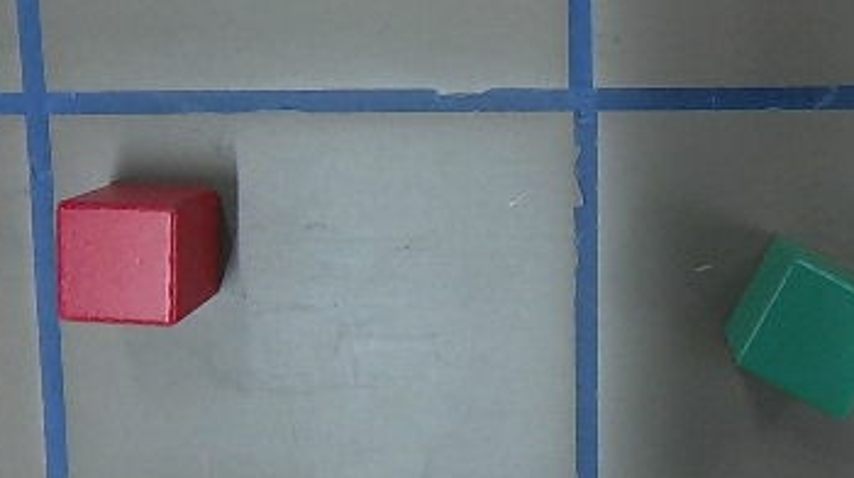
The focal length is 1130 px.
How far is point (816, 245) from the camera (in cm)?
49.0
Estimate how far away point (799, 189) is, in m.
0.49
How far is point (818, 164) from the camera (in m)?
0.49
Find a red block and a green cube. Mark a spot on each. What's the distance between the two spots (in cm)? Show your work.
Red block: at (140, 247), depth: about 45.0 cm
Green cube: at (811, 332), depth: about 44.3 cm
Difference across the image: about 26.7 cm
Depth difference = 45.0 - 44.3 = 0.7 cm
Straight-line distance = sqrt(difference across the image^2 + depth difference^2) = sqrt(26.7^2 + 0.7^2) = 26.7 cm
